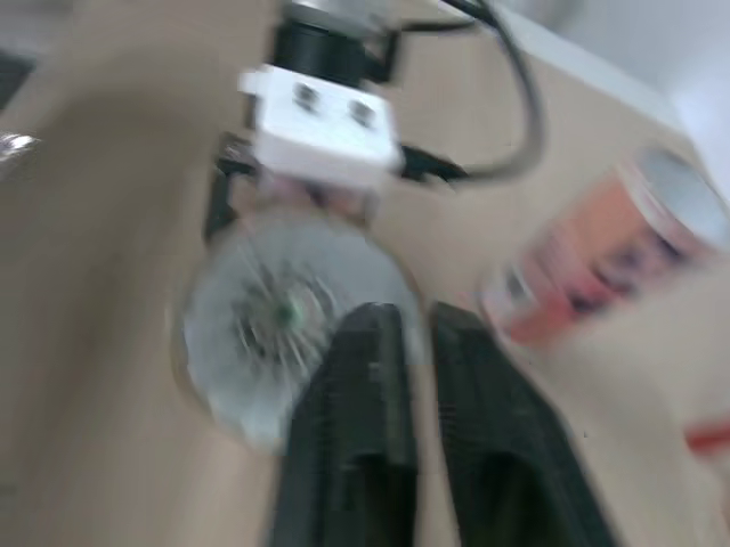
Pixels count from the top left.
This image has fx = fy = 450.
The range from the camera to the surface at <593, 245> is 0.265 metres.
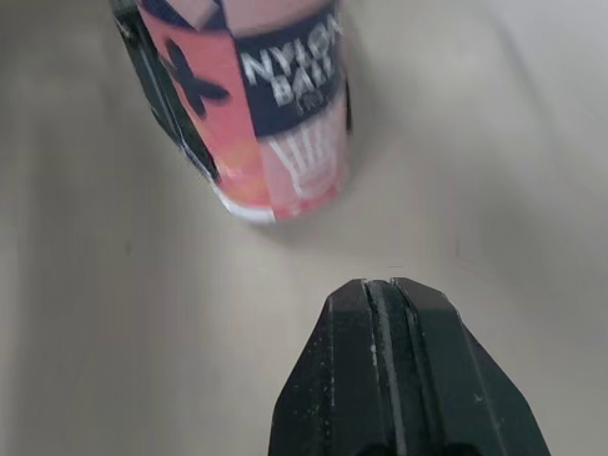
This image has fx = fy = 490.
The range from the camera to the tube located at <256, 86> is 0.160 metres.
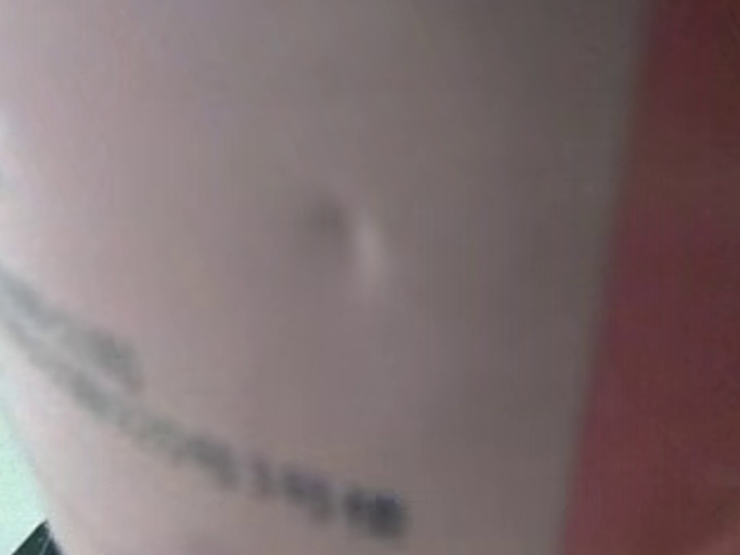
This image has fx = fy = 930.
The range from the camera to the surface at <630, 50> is 0.041 metres.
